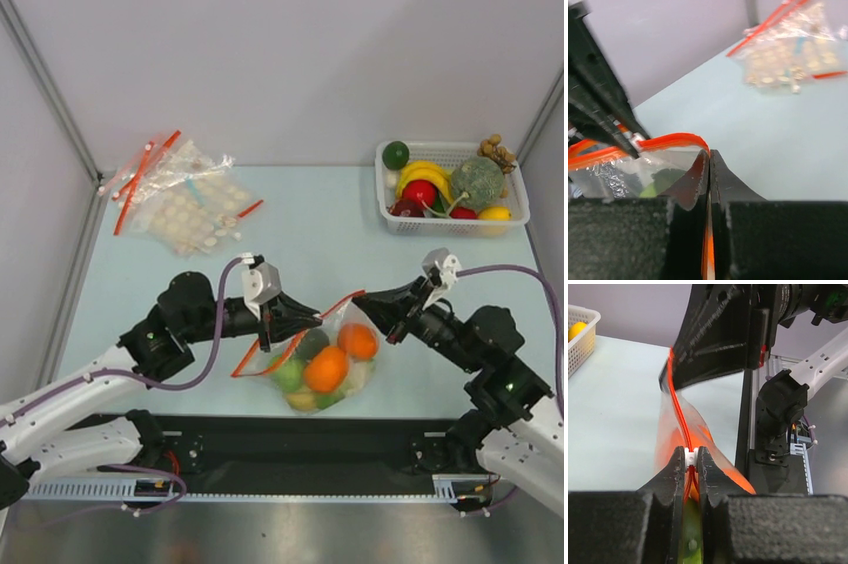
- how far away is the white slider at column 692, row 454 from the camera in this shot
Reply in plain English.
- Around 13.0 centimetres.
- How far is the spot at column 633, row 362 from me, looking through this camera? Reply in plain English.
- Close to 65.7 centimetres.
- Give the depth of the spot at column 713, row 294 relative to the camera. Reply in plain English.
- The camera is 18.1 centimetres from the spot at column 713, row 294.
- Estimate the camera's range to the spot at column 817, row 354. Reply in plain English.
- The camera is 41.6 centimetres from the spot at column 817, row 354.
- Checking: how far is the spot at column 701, row 310 from my camera right now? Reply in plain English.
- The camera is 18.8 centimetres from the spot at column 701, row 310.
- From this vantage point, how far off is the spot at column 725, row 416? Reply in plain English.
- Roughly 56.5 centimetres.
- I want to know how far the spot at column 838, row 348 is from the camera. Reply in plain English.
- Around 39.9 centimetres.
- What depth would a depth sensor at the camera report for the spot at column 783, row 483? Reply in plain English.
- Depth: 45.9 centimetres.
